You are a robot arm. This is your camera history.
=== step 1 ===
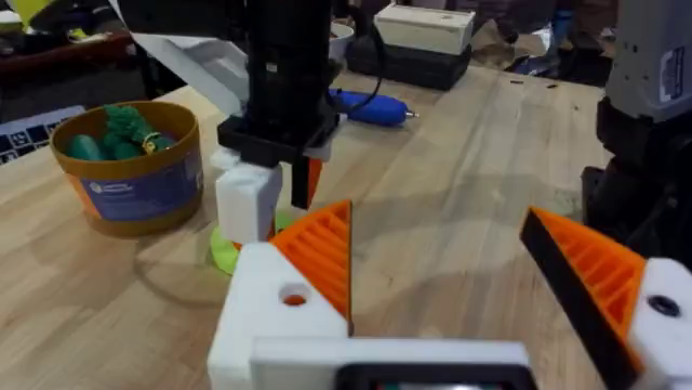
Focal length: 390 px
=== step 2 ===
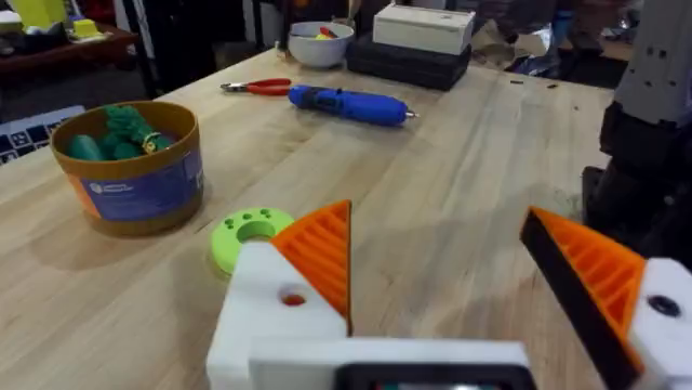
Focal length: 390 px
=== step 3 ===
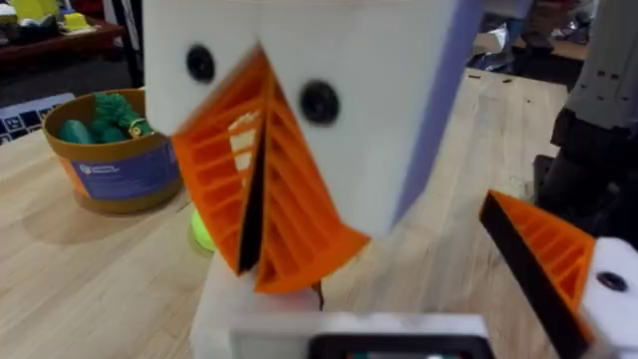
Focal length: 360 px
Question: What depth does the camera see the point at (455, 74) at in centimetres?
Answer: 8.7

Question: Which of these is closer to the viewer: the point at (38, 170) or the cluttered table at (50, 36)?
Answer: point at (38, 170)

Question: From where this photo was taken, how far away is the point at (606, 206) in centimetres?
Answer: 41.9

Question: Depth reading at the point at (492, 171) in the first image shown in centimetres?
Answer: 54.4

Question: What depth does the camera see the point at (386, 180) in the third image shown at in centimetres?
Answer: 9.3

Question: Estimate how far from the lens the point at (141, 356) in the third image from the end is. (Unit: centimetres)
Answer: 30.7

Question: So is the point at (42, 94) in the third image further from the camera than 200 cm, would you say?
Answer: Yep

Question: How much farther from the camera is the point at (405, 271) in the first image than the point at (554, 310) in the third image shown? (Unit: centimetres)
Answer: 25.0

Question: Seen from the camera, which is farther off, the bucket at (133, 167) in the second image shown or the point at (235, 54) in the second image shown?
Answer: point at (235, 54) in the second image shown

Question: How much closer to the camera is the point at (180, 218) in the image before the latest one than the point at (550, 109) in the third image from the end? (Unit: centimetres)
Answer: 30.3

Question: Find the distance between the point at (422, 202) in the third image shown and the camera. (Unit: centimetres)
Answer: 45.6

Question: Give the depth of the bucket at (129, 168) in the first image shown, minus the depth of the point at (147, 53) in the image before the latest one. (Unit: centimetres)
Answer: -229.7

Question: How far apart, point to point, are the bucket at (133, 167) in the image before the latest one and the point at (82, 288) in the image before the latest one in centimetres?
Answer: 12.0

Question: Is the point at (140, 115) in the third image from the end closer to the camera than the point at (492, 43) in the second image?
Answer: Yep

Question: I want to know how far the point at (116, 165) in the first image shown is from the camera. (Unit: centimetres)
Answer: 35.1

